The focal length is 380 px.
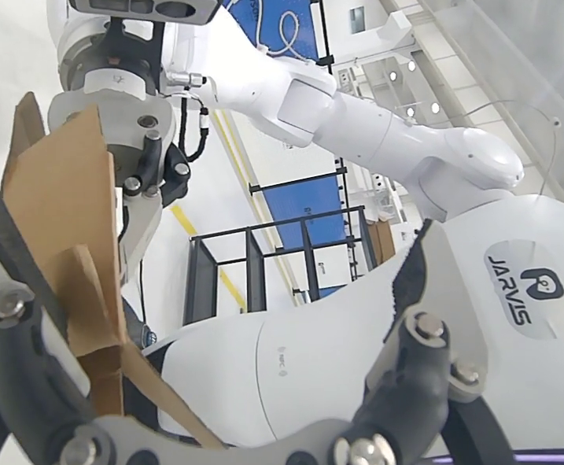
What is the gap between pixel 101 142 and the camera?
152 millimetres

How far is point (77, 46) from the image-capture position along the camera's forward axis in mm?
219

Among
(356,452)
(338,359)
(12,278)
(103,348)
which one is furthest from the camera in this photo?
(338,359)

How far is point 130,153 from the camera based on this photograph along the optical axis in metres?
0.192

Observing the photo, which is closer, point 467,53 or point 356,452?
point 356,452

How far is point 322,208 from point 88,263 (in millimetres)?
4105

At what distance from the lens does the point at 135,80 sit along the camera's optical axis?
21.8 cm

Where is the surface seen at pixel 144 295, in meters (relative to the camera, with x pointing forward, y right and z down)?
(1.727, -0.645, 0.299)

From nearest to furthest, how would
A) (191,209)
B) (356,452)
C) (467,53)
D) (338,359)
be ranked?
(356,452), (338,359), (191,209), (467,53)

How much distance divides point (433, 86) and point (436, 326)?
617.9 centimetres

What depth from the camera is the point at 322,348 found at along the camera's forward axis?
506 mm

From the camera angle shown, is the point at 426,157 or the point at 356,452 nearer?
the point at 356,452

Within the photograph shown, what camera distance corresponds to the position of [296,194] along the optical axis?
13.395ft

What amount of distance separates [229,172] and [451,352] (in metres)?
3.567

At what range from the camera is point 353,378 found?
0.472m

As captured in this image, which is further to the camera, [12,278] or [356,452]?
[12,278]

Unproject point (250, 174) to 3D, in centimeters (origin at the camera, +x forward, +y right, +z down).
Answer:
(402.7, -33.7, -62.4)

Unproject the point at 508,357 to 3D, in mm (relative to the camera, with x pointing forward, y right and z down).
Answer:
(364, 200, 110)

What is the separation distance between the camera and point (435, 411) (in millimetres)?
74

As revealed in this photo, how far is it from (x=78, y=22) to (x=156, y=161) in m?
0.129

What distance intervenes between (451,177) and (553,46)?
475.9cm

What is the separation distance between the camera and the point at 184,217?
236.4cm

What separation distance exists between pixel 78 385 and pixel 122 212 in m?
0.122
